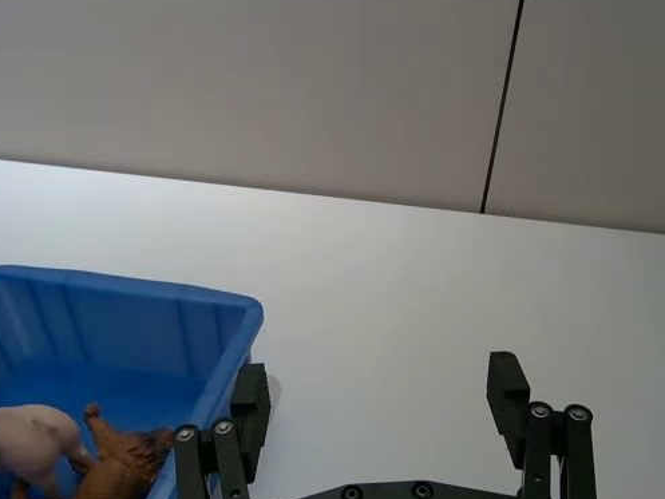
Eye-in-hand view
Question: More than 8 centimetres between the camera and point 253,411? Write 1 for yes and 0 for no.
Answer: 1

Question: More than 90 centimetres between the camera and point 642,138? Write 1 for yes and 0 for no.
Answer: 0

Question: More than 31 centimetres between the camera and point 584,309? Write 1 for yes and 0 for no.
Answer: 1

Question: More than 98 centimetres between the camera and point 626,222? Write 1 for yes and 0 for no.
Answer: 0

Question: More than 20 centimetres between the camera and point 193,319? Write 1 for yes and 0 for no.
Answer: 1

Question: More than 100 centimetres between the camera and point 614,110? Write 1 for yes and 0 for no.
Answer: 0

